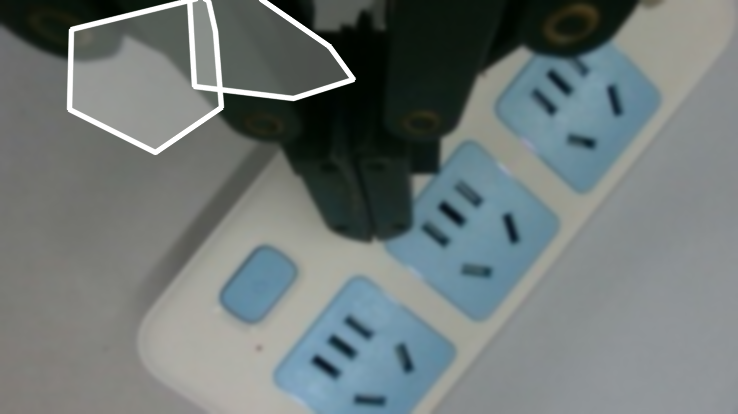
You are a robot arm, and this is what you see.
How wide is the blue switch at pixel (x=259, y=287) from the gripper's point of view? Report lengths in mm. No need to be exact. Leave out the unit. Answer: 11
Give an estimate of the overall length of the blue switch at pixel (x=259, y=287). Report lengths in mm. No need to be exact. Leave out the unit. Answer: 18
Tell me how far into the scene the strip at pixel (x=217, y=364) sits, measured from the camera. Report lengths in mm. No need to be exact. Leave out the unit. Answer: 114
